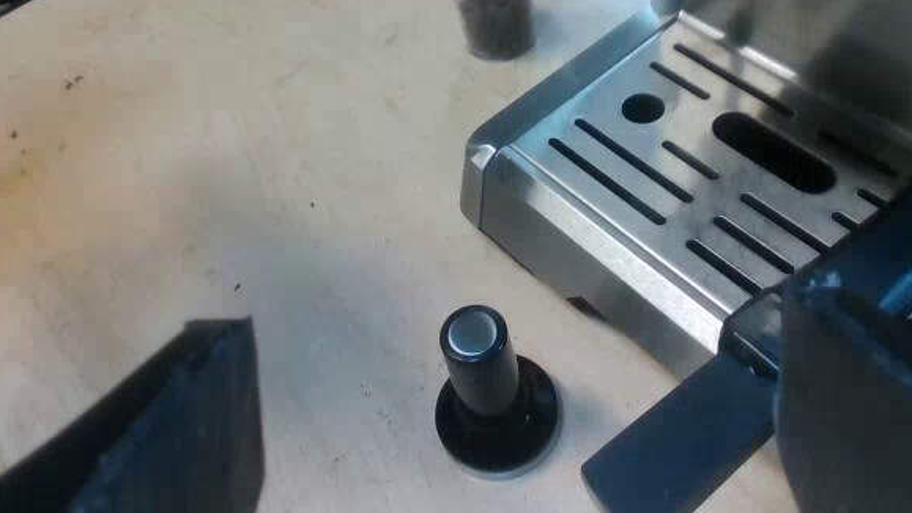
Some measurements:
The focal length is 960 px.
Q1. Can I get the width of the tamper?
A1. Roughly 4.6 centimeters

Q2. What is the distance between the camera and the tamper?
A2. Roughly 35.5 centimeters

